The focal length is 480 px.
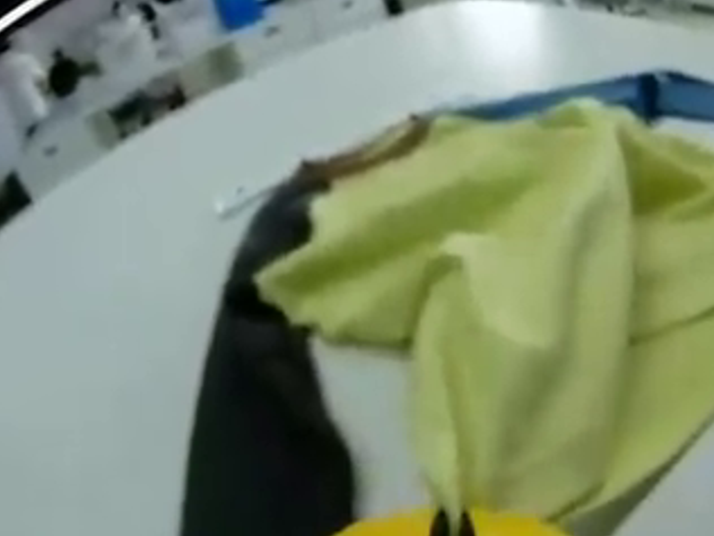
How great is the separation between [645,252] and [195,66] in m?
4.456

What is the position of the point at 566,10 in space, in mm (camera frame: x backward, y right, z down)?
(-750, 365, -497)

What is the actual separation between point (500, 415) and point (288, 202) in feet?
0.922

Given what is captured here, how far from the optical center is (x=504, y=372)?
14.4cm

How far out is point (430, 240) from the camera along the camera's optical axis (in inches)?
10.64

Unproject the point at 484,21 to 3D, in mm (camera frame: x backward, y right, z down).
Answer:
(-780, 213, -457)

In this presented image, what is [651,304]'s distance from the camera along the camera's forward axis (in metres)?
0.197

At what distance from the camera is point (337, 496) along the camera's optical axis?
180 millimetres

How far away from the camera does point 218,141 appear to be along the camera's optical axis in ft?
2.032

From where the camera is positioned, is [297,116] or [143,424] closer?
[143,424]

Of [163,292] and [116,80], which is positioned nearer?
[163,292]

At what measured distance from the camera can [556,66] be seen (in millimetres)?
503

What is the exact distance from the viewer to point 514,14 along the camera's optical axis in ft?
2.578

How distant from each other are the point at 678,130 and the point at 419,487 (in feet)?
1.166

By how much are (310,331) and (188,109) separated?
0.744 metres

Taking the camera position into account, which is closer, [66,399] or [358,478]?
[358,478]

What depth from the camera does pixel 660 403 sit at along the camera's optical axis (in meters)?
0.162
